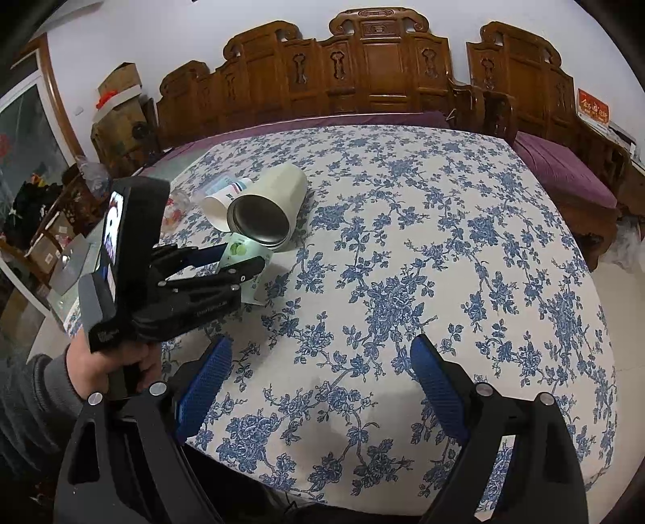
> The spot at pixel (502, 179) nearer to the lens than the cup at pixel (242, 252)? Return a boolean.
false
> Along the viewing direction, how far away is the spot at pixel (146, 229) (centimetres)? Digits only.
12.1
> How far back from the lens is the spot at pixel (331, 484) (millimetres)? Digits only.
149
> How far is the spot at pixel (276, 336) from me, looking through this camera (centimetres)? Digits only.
25.3
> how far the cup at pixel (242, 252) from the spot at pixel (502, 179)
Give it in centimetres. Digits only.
48.8
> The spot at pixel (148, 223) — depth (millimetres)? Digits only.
121
